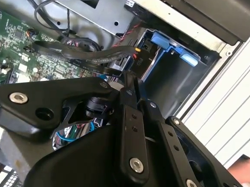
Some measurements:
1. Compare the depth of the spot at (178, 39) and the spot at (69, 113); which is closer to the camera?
the spot at (69, 113)
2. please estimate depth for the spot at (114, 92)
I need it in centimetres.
~11.9 cm
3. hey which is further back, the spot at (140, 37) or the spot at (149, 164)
the spot at (140, 37)
